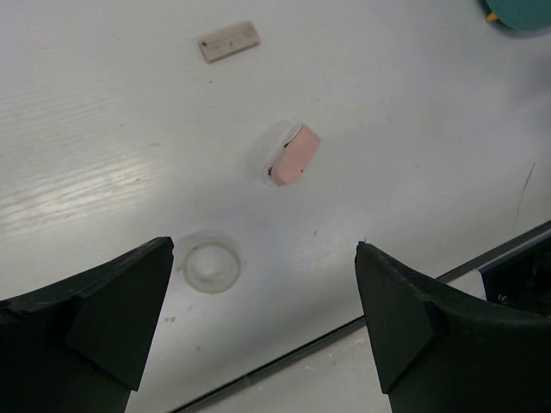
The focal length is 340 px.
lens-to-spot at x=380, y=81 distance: 37 cm
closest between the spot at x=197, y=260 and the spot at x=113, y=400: the spot at x=113, y=400
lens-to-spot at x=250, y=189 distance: 33 cm
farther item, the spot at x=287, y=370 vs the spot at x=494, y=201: the spot at x=494, y=201
